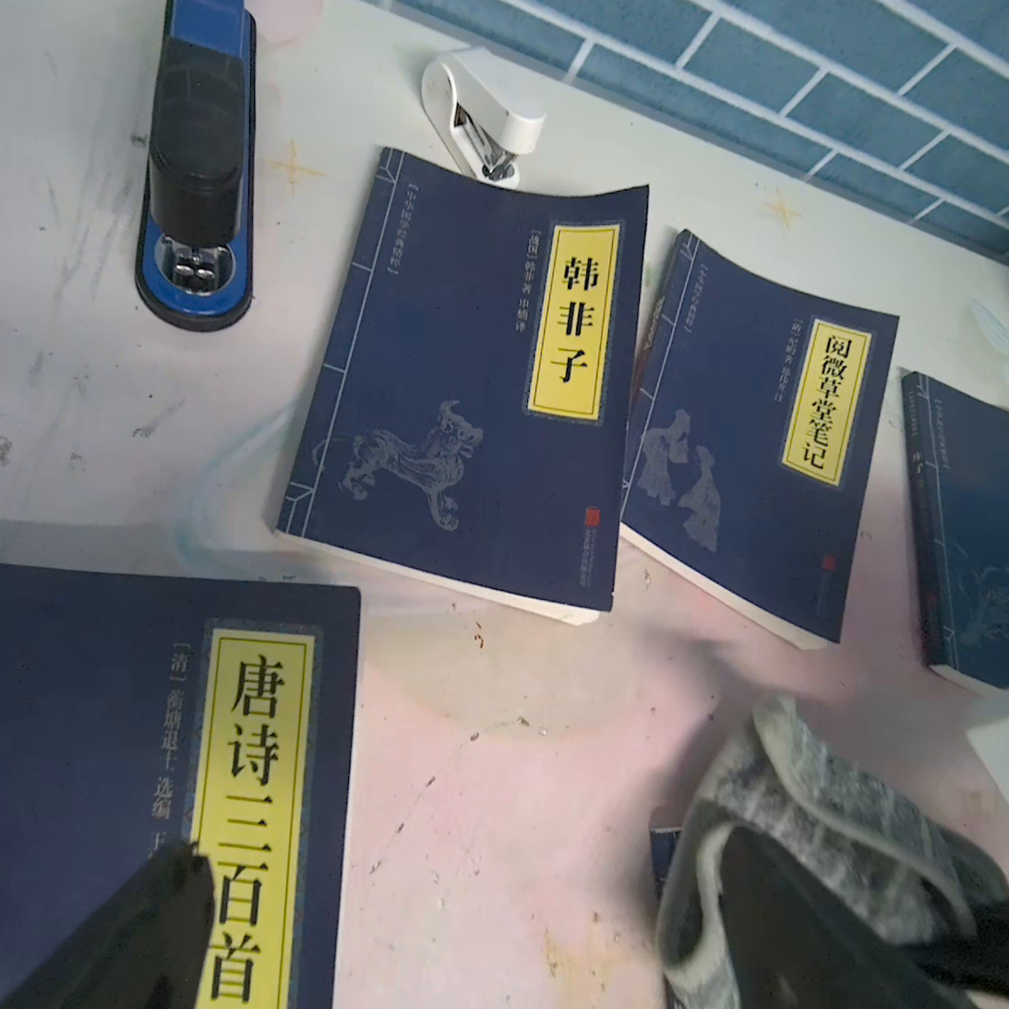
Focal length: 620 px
Between the cover near x=758, y=399 and the image centre, which has the larger pixel x-coordinate, the centre or the object?
Answer: The object
Which side edge, right or left, could the cover near x=758, y=399 reach with the shorter sideways trip?
Answer: Right
